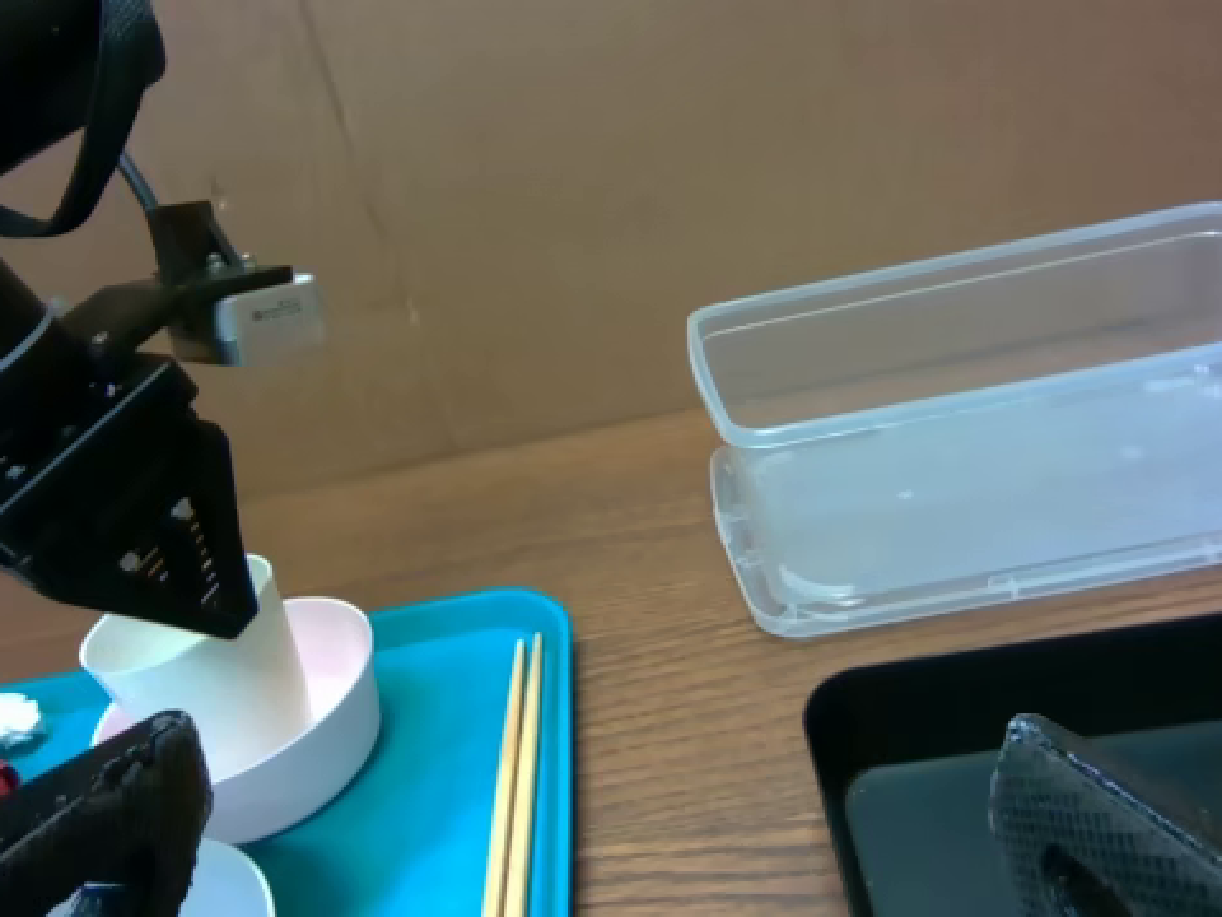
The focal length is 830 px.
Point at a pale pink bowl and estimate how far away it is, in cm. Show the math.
Pixel: (278, 790)
Edge pixels: (257, 839), (357, 610)
Span in the image = sqrt((357 - 257)^2 + (839 - 610)^2) = 250 px
Actual span ≈ 10.1 cm
Distance from the camera = focal length * actual span / span in the image = 830 * 10.1 / 250 = 33.5 cm
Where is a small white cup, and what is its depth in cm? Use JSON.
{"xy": [164, 666], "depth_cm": 30.6}
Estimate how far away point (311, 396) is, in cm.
63.4
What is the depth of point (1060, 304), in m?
0.489
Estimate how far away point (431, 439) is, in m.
0.652
